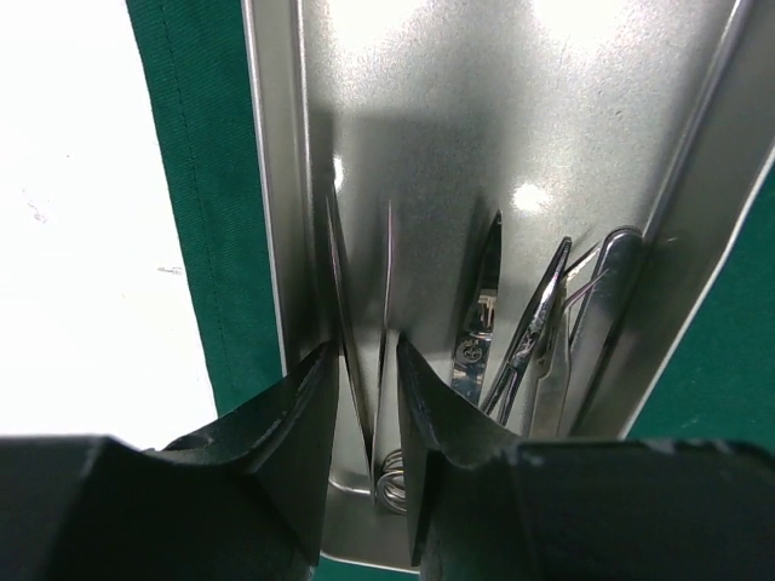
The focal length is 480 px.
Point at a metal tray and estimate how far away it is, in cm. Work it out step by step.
Position in the image: (579, 118)
Opposite edges: (267, 218), (742, 218)
Size in pixels = 742 - 267 = 475 px
Actual size ≈ 10.1 cm
Distance from the camera = focal length · actual size / size in pixels = 480 · 10.1 / 475 = 10.2 cm
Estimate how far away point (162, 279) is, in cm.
14.8
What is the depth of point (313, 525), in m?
0.098
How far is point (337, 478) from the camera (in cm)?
19.5
